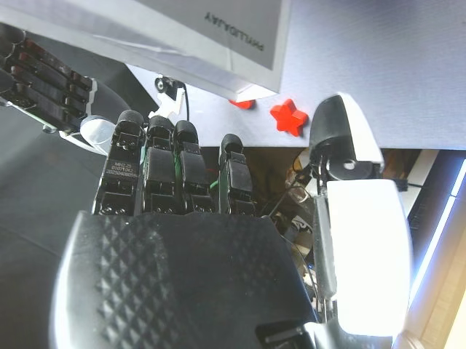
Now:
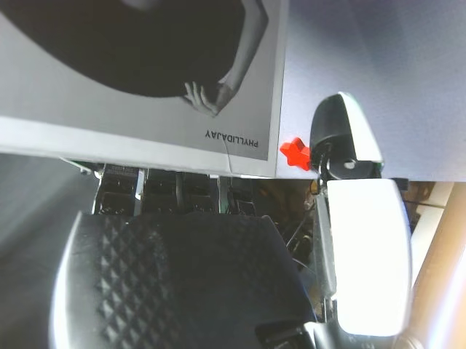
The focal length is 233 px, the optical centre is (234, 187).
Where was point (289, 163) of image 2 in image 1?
[278, 128]
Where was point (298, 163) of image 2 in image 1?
[288, 128]
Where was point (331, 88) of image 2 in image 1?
[331, 41]
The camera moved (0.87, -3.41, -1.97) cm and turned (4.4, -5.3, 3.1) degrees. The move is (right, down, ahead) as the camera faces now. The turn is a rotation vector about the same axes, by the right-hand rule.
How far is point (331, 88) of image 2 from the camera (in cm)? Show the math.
In image 1: (331, 41)
Lens distortion: too large to triangulate
Depth ≈ 28.1 cm
